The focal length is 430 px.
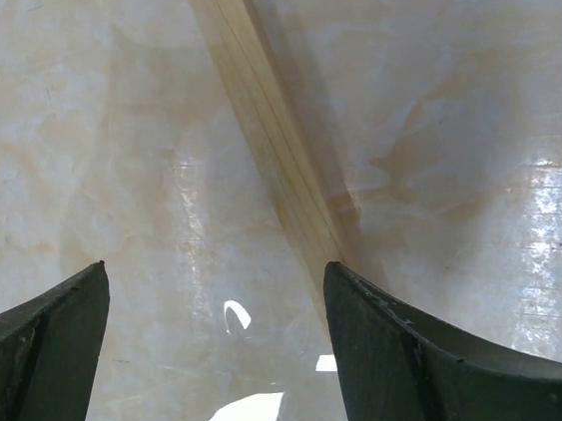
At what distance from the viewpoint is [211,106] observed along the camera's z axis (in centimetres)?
17.2

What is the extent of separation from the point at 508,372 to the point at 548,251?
99 mm

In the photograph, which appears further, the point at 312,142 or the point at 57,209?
the point at 57,209

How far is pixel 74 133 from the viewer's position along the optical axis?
0.201 meters

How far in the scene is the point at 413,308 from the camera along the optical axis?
10.7 centimetres

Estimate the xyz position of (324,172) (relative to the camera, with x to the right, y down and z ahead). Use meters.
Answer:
(0.016, -0.014, 0.164)

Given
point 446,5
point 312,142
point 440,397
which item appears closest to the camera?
point 440,397

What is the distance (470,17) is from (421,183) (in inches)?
2.06

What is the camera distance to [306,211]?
0.169m

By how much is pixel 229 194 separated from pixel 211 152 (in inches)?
0.75

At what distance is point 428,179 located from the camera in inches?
6.01

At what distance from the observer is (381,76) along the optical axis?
149 millimetres

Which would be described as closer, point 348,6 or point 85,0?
point 348,6

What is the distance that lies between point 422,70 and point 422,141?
2.3 cm

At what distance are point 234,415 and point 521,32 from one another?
0.195m

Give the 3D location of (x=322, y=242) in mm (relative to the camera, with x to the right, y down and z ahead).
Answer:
(16, 12, 170)

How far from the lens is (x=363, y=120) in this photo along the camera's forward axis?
0.155 meters

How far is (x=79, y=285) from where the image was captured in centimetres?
11.1

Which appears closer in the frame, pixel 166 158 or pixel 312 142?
pixel 312 142

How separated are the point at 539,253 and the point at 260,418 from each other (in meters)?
0.139

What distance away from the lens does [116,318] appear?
0.224 metres

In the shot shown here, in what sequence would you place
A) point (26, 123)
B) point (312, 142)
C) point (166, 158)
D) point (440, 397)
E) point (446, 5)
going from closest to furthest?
1. point (440, 397)
2. point (446, 5)
3. point (312, 142)
4. point (166, 158)
5. point (26, 123)

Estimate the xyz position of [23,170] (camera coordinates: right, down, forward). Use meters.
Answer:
(-0.141, -0.022, 0.220)
